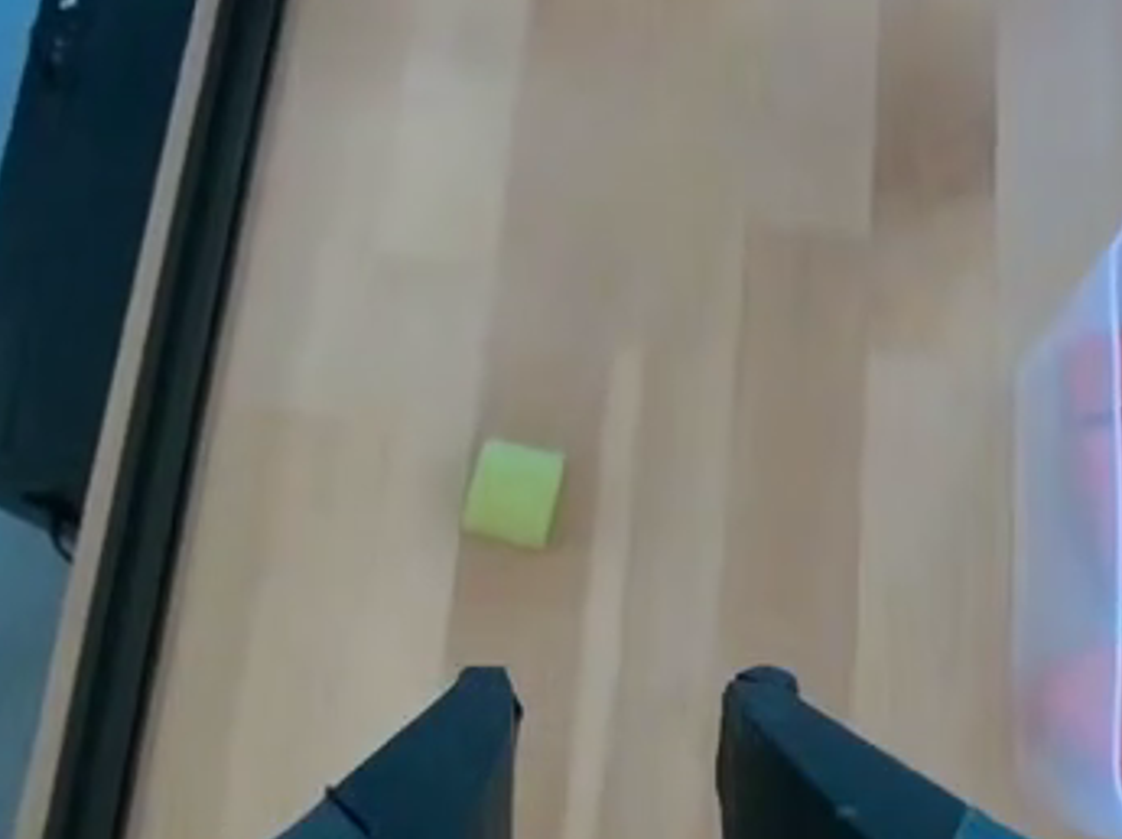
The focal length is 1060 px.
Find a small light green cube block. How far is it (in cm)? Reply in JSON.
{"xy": [515, 489], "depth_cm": 38.1}
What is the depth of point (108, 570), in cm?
36.7
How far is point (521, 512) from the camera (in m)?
0.379
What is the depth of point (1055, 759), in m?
0.328
